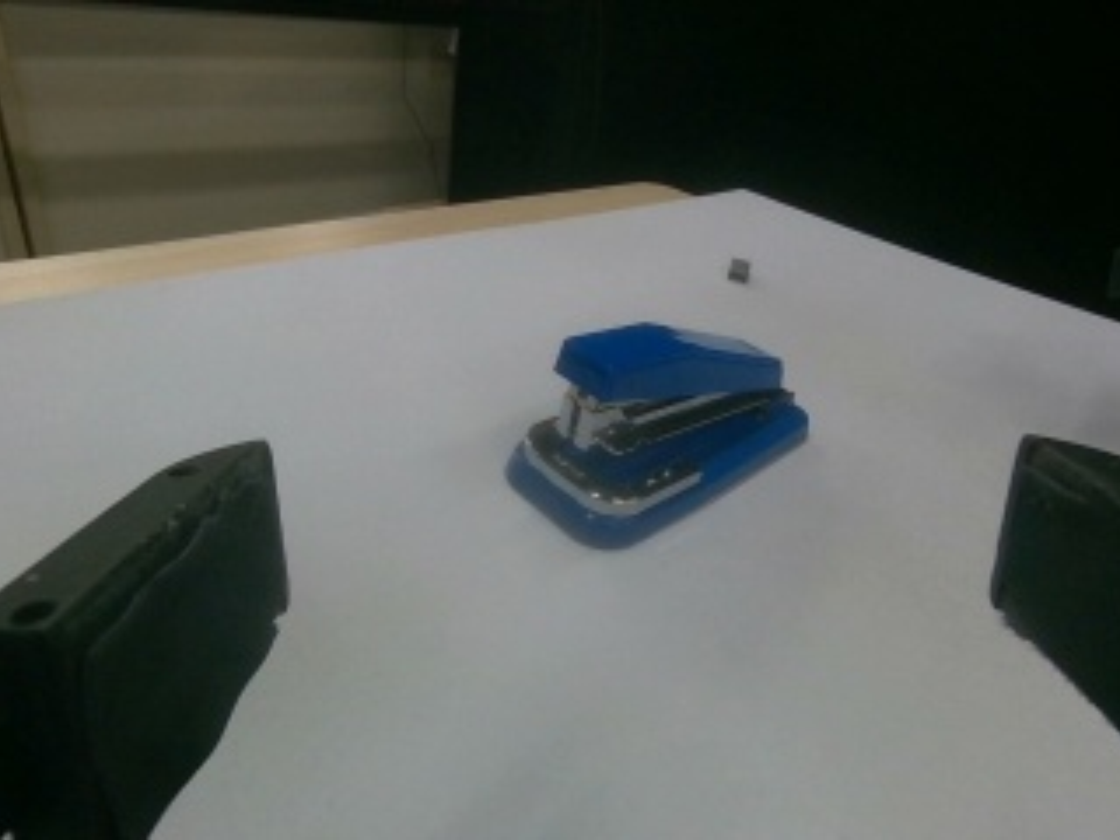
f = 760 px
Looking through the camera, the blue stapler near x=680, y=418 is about 28 cm away.
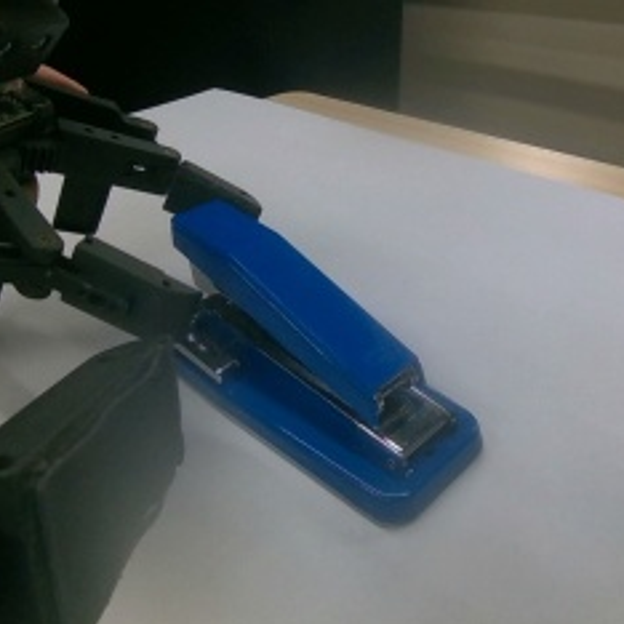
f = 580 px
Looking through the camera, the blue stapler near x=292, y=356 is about 20 cm away.
